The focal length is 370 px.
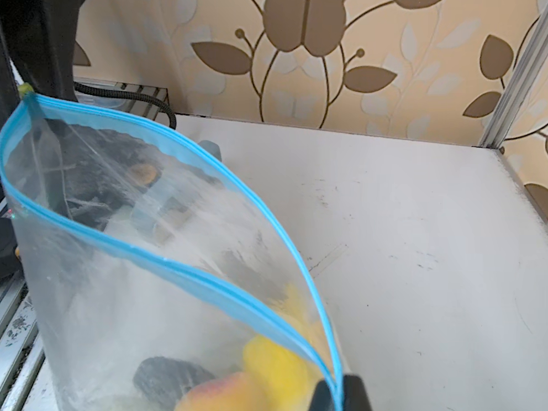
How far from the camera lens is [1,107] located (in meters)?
0.20

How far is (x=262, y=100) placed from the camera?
0.79 m

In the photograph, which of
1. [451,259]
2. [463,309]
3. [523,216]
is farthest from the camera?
[523,216]

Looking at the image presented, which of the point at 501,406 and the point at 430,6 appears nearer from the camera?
the point at 501,406

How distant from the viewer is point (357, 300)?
47.1 cm

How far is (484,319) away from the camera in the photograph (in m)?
0.46

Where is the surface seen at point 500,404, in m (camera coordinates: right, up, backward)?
(0.255, -0.209, -0.387)

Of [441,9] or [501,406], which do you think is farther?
[441,9]

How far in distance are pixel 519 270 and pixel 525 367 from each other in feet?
0.51

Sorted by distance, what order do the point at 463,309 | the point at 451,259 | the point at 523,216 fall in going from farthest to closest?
the point at 523,216
the point at 451,259
the point at 463,309

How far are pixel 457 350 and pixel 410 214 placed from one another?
0.22 metres

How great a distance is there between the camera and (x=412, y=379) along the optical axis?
403 millimetres

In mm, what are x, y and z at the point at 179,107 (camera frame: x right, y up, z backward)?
(-184, 191, -806)

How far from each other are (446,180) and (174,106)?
566 millimetres

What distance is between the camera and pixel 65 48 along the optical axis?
0.22m

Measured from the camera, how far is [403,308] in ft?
1.53

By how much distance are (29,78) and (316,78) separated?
588 millimetres

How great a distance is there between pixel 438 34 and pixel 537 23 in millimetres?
201

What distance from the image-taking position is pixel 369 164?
2.221 ft

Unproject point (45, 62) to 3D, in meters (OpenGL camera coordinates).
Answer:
(-0.122, 0.074, -0.225)

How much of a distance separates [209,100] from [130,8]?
198 mm

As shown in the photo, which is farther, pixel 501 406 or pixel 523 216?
pixel 523 216

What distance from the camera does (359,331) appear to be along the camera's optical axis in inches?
17.36
